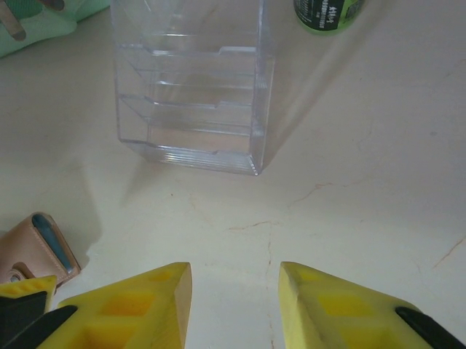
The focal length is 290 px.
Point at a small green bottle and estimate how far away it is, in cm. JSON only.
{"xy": [321, 16], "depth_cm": 18.3}
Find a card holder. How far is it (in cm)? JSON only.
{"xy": [34, 249], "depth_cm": 27.4}
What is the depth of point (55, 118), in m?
0.281
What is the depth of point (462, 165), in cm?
19.8
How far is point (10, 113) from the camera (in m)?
0.294
